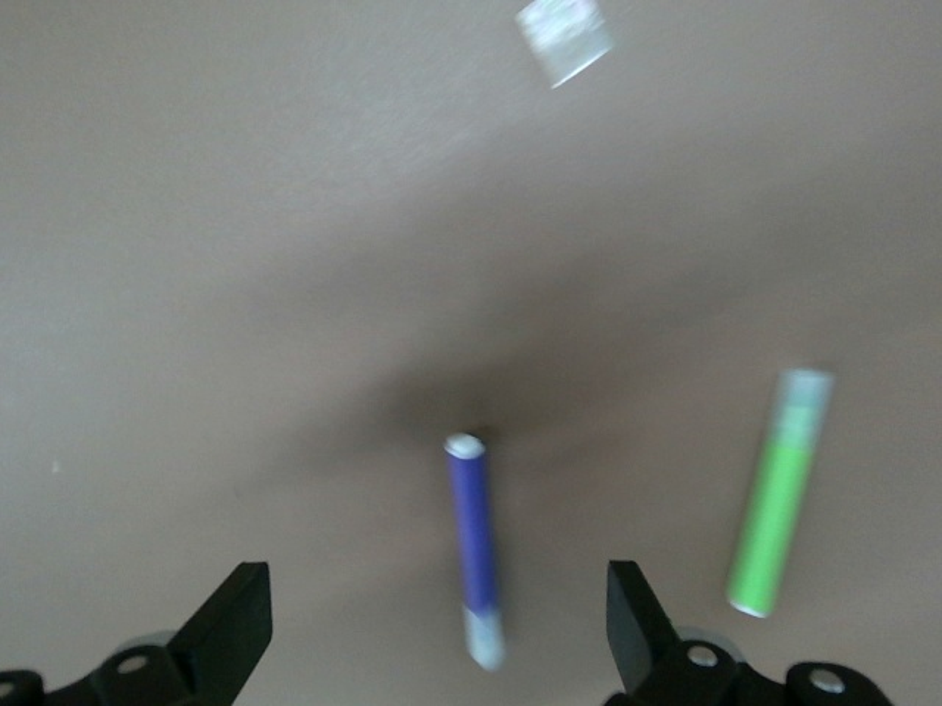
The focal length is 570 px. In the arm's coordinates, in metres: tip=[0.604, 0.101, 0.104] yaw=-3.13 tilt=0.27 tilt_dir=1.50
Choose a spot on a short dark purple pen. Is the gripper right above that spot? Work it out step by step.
Short dark purple pen: at (471, 546)
Where the gripper would land: (457, 410)
Gap right in the image ≈ 0.004 m
Gap up in the image ≈ -0.071 m
Image right, in the arm's axes = (cos(yaw), sin(yaw)) = (cos(-3.13), sin(-3.13)) = (-1.000, -0.012)
Image up, in the arm's axes = (-sin(yaw), cos(yaw)) = (0.012, -1.000)
Move = gap right * image right + gap up * image up = 0.004 * (-1.000, -0.012) + (-0.071) * (0.012, -1.000) = (-0.005, 0.071) m
New position = tip + move = (0.604, 0.101) + (-0.005, 0.071) = (0.599, 0.172) m
Length of the move = sqrt((-0.005)^2 + 0.071^2) = 0.071 m
Lined up (within 0.02 m)? 0.071 >= 0.02, so no
